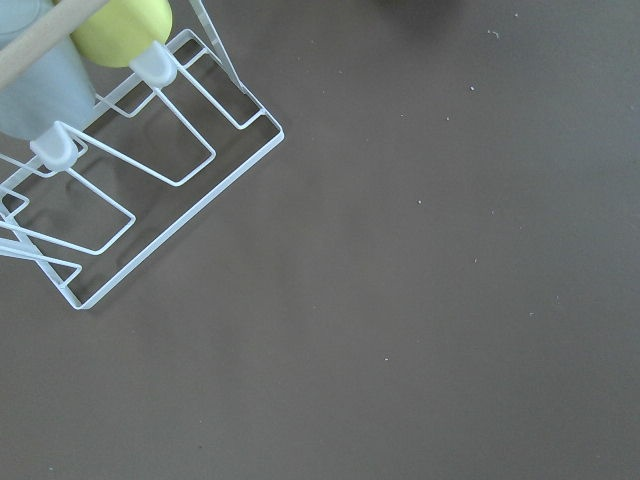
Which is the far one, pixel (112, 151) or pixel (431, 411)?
pixel (431, 411)
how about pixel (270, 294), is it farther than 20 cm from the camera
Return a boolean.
true
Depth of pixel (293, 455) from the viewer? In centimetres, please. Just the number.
36.8
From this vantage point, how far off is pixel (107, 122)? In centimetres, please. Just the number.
41.5
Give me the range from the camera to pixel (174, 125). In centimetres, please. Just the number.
41.1
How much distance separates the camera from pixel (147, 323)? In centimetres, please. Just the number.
38.9
